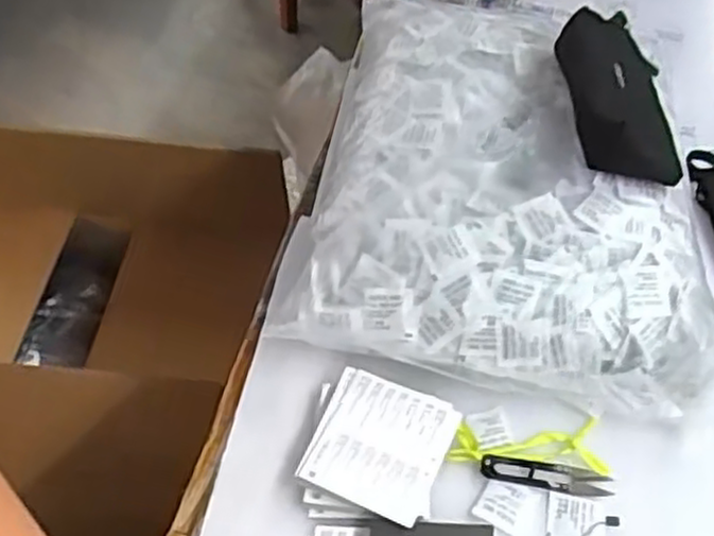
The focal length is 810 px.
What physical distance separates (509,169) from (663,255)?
0.15m

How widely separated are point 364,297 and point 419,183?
0.405ft

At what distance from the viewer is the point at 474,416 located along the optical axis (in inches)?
26.06

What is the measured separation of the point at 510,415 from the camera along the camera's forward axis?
2.172ft

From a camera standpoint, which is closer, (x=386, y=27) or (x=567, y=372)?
(x=567, y=372)

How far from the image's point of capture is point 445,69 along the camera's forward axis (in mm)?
818

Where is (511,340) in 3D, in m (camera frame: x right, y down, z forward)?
(0.126, 0.059, 0.652)

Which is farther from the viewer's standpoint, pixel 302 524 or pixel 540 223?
pixel 540 223

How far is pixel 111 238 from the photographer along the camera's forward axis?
135.6 centimetres

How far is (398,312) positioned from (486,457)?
136 mm

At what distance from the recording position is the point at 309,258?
68.3cm

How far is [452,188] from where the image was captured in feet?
2.31

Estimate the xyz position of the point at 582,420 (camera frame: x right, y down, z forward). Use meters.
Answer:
(0.186, 0.126, 0.655)

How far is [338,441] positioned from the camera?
2.037 feet

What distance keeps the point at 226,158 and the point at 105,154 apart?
19.5 centimetres

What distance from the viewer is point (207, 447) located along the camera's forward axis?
2.131 feet

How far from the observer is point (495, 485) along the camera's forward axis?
0.63 m

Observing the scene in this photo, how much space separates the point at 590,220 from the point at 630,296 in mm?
77

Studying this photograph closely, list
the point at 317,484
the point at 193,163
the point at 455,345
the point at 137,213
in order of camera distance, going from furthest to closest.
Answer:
the point at 137,213
the point at 193,163
the point at 455,345
the point at 317,484

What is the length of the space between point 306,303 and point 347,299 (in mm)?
36

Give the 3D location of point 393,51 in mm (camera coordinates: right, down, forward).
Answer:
(38, -226, 851)

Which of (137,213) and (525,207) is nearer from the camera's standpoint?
(525,207)

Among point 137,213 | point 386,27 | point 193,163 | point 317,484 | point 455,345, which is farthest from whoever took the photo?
point 137,213
